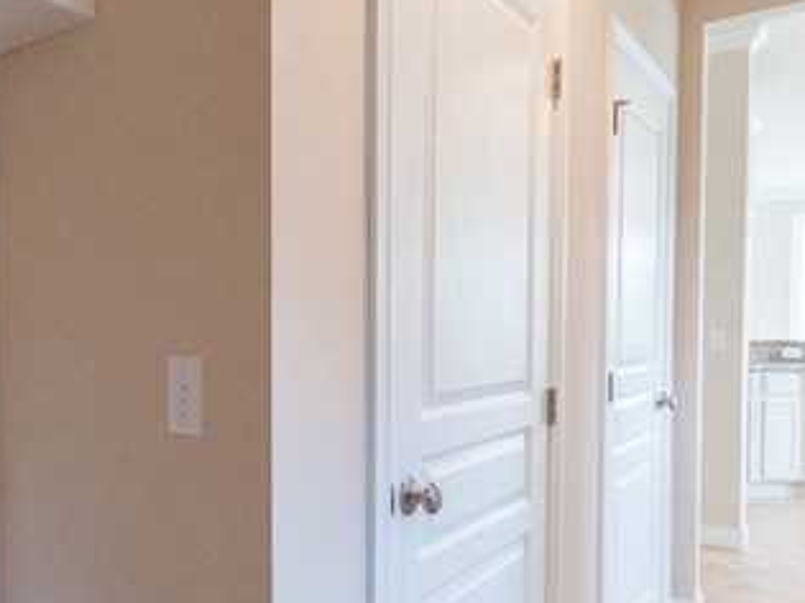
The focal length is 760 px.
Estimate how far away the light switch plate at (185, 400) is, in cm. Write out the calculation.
Edges: (185, 355), (185, 435)
Physical size ≈ 11.9 cm
Size in pixels = 435 − 355 = 80 px
Depth = focal length × physical size ÷ size in pixels = 760 × 11.9 ÷ 80 = 113.0 cm
